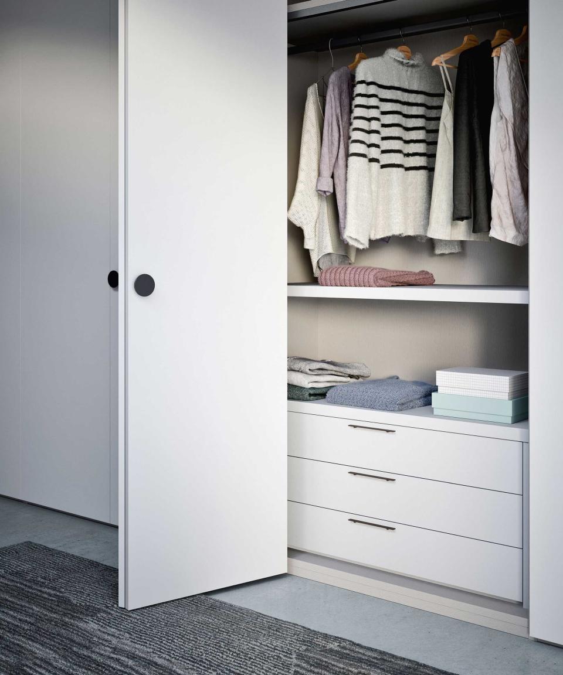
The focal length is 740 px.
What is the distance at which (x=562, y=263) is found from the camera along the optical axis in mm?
1984

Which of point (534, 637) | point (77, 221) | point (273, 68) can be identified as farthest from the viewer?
point (77, 221)

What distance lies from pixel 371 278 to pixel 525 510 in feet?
2.96

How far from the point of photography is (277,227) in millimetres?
2504

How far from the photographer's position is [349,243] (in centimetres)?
273

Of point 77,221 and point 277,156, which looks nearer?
point 277,156

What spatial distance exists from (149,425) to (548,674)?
127cm

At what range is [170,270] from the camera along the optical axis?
2.26 metres

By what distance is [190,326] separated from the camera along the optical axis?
7.57ft

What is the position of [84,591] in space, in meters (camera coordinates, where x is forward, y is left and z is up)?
(2.38, 0.63, -0.82)

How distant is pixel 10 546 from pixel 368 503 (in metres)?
1.38

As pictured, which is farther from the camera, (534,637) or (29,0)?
(29,0)

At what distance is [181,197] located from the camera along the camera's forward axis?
2.26 meters

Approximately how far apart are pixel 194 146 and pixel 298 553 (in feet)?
4.72

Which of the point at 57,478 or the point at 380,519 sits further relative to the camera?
the point at 57,478

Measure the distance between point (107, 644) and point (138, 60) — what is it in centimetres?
164

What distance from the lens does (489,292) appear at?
2223mm

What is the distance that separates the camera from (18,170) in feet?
10.9

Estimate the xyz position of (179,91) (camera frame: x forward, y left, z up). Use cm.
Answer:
(224, 31, 74)

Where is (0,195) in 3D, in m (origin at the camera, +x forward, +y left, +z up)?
(3.38, 1.28, 0.65)

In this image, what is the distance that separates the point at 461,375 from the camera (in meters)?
2.33

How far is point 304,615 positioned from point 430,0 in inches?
81.0

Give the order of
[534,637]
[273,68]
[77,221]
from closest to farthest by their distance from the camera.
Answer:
[534,637] → [273,68] → [77,221]
